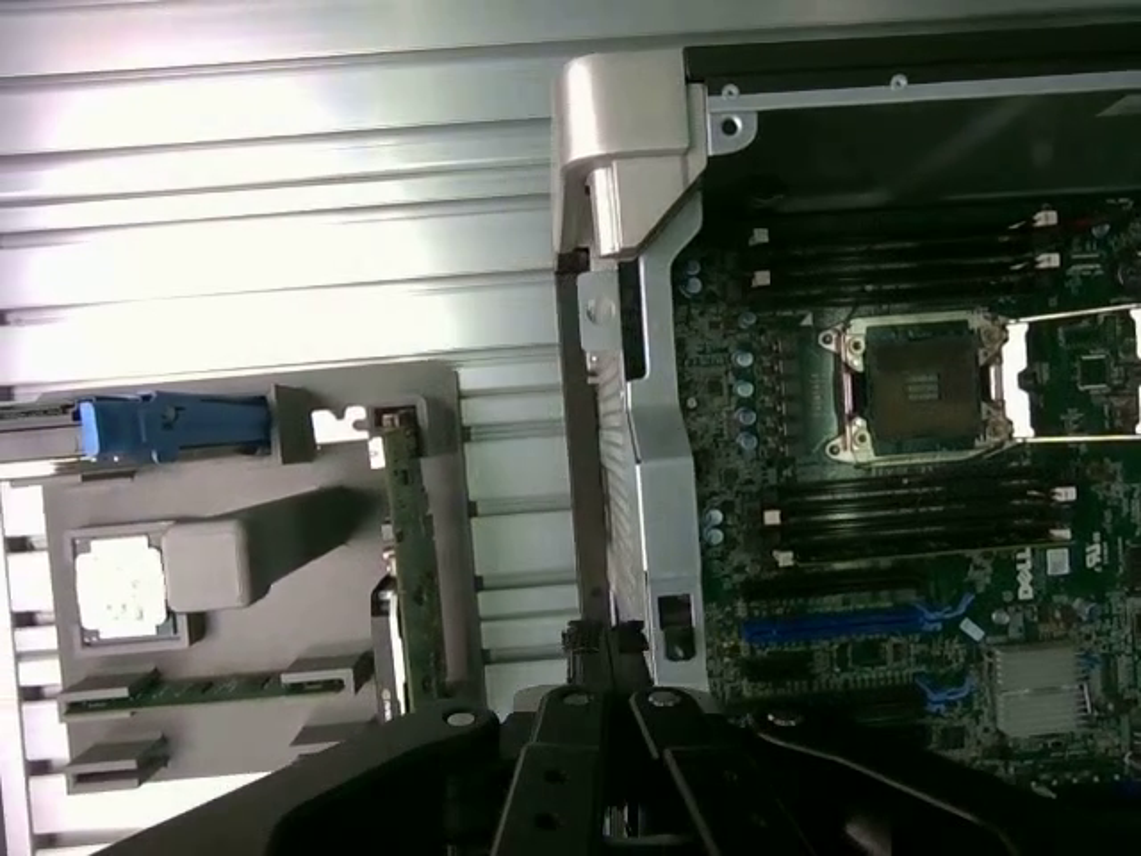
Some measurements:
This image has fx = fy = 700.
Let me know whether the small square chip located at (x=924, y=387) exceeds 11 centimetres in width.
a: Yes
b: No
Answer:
b
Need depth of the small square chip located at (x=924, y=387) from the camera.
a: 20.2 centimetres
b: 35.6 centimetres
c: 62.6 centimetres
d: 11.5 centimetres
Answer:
b
